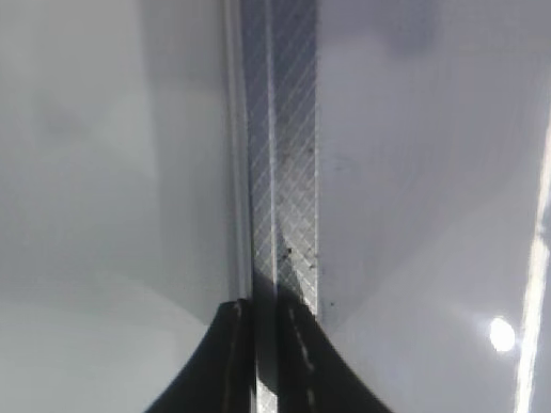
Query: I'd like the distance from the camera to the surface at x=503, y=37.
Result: Roughly 10.6 centimeters from the viewpoint.
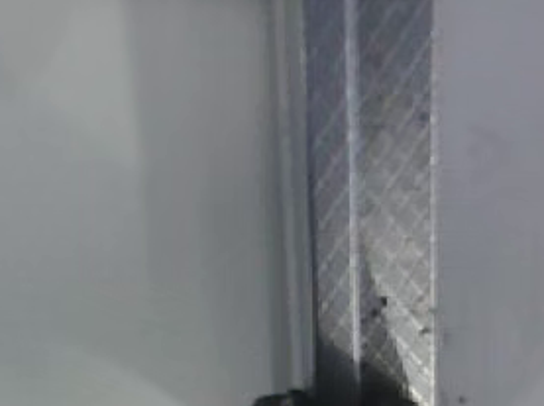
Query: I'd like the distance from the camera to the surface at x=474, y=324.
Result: Roughly 11.0 centimeters from the viewpoint.
